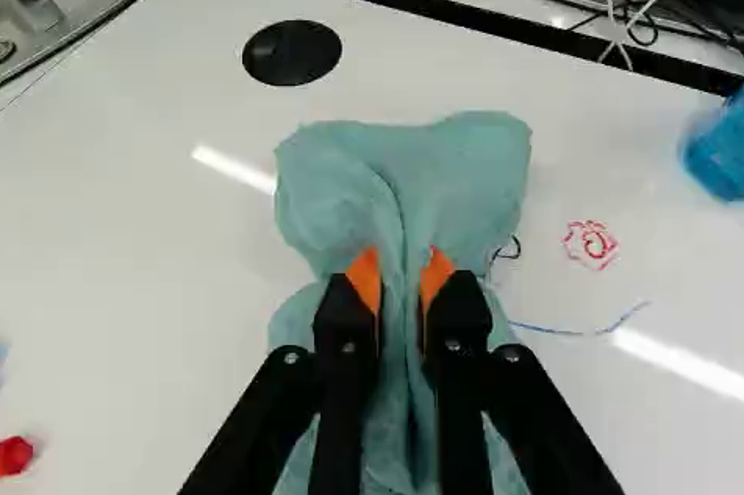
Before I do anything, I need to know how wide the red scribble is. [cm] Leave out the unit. 3
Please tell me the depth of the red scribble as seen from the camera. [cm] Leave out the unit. 25
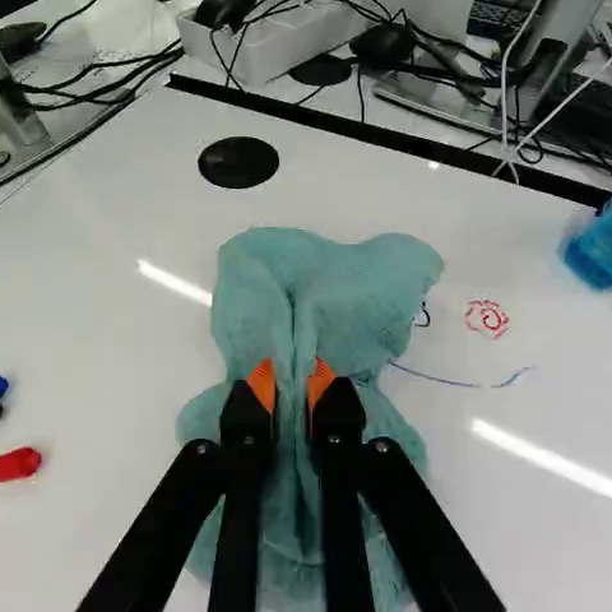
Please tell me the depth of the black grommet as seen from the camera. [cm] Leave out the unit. 34
